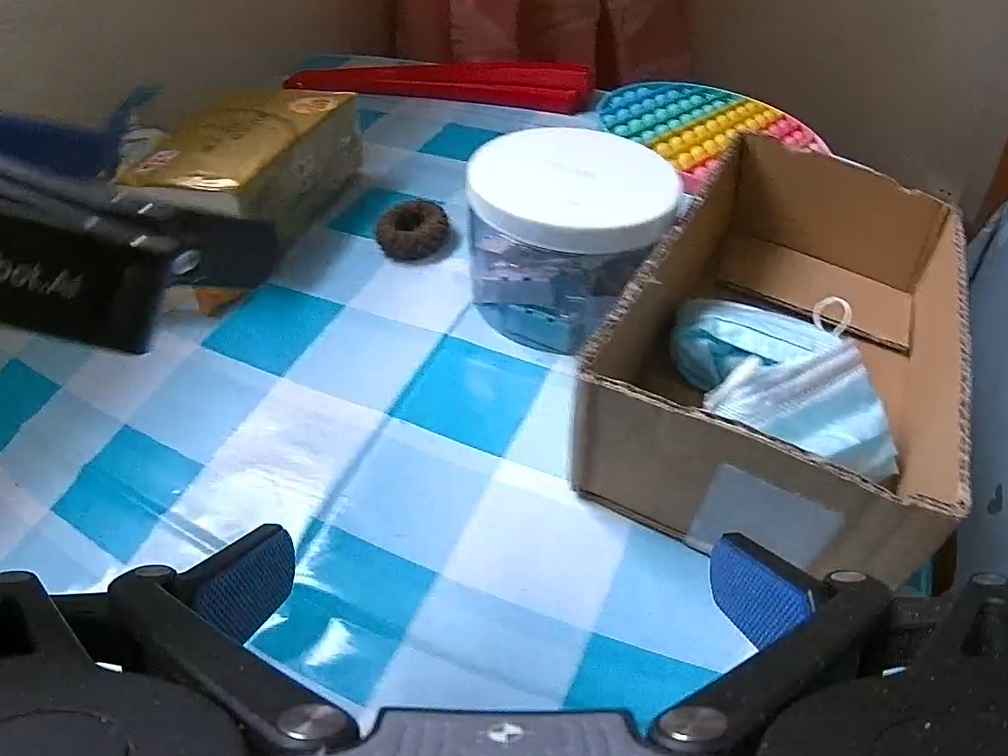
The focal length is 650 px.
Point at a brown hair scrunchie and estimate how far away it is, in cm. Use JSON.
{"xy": [411, 231], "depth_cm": 34.5}
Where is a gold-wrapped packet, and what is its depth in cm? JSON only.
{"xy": [249, 154], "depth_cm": 31.9}
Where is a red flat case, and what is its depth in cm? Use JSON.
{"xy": [458, 78], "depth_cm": 51.5}
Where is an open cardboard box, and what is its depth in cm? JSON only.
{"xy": [778, 484], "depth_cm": 18.7}
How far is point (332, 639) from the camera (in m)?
0.20
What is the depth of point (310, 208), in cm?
37.1
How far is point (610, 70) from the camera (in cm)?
80.3
